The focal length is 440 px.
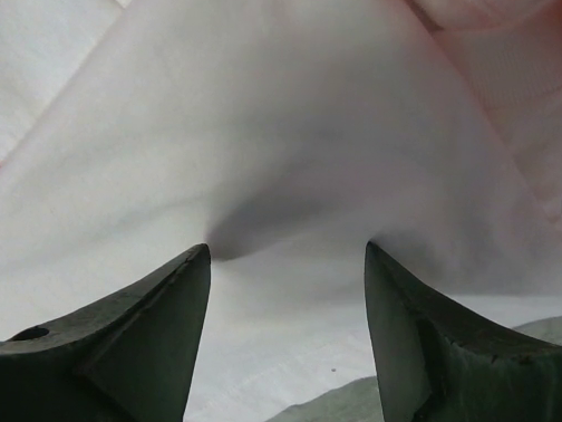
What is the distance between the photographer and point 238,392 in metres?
0.201

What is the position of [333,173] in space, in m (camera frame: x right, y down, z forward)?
(0.017, -0.012, 0.135)

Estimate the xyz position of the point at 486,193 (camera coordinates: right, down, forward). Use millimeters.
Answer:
(62, -5, 129)

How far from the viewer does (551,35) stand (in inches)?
4.26

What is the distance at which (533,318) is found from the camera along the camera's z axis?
151 mm

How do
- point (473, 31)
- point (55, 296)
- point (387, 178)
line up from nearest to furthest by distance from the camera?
point (473, 31) < point (387, 178) < point (55, 296)

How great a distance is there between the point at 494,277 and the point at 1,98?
0.171 m

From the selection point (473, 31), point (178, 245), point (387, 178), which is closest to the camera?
point (473, 31)

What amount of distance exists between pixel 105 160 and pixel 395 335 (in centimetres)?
10.8

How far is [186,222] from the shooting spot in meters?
0.156

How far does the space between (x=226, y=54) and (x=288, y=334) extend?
110 mm

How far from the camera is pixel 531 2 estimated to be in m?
0.105

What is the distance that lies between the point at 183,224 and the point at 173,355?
0.057 meters

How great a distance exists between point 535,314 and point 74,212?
0.168 m

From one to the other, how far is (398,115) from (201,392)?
0.155 metres

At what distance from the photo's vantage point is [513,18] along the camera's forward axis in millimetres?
108

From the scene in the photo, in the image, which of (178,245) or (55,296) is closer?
(178,245)

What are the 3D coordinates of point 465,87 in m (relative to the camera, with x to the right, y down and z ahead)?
(0.050, -0.034, 0.116)

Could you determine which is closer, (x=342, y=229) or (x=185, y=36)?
(x=185, y=36)

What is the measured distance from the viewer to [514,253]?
0.137 meters

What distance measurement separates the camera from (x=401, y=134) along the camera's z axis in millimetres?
125

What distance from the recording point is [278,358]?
18.7 cm

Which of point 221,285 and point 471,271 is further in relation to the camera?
point 221,285
